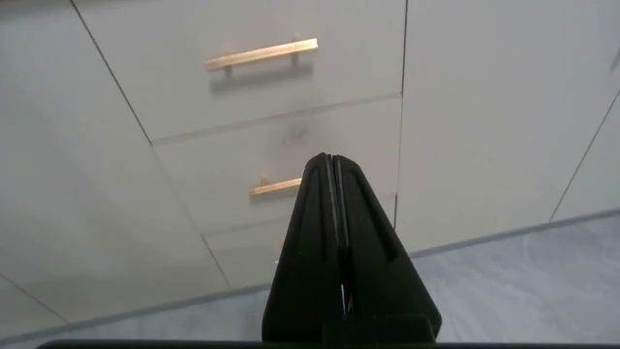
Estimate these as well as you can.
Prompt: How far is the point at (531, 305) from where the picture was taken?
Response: Depth: 27.6 in.

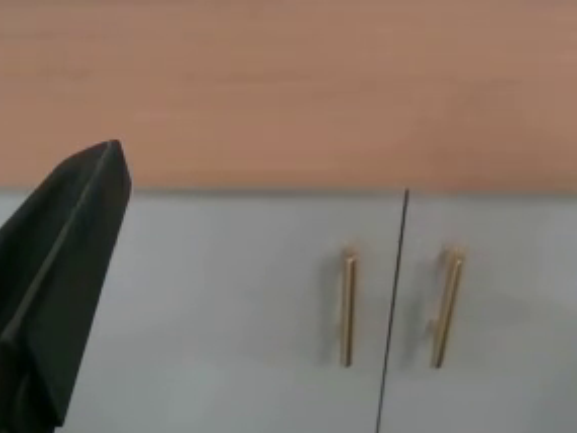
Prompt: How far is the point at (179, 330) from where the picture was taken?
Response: Depth: 23.1 in.

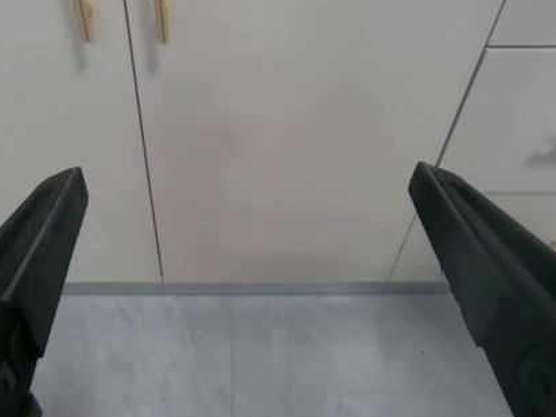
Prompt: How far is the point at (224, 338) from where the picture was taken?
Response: Depth: 30.9 in.

